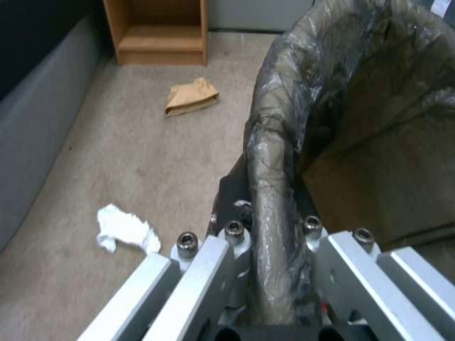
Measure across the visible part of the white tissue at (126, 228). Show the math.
Actual span ~ 13.0 cm
Edge pixels: (100, 228), (153, 230)
Span in the image = sqrt((153 - 100)**2 + (230 - 228)**2) = 53 px
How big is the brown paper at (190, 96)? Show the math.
Actual span ~ 17.7 cm
Edge pixels: (167, 104), (215, 88)
Span in the image = sqrt((215 - 167)**2 + (104 - 88)**2) = 51 px
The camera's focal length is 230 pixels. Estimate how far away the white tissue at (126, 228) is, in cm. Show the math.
Depth = focal length * actual span / span in the image = 230 * 13.0 / 53 = 56.4 cm
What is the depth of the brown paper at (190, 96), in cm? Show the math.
Depth = focal length * actual span / span in the image = 230 * 17.7 / 51 = 79.8 cm
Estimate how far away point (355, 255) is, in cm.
8.3
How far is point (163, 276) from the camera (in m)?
0.085
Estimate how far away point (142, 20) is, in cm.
113.8
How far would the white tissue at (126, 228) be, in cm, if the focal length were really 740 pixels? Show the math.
Depth = focal length * actual span / span in the image = 740 * 13.0 / 53 = 181.5 cm
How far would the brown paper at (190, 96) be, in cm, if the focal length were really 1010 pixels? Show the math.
Depth = focal length * actual span / span in the image = 1010 * 17.7 / 51 = 350.5 cm
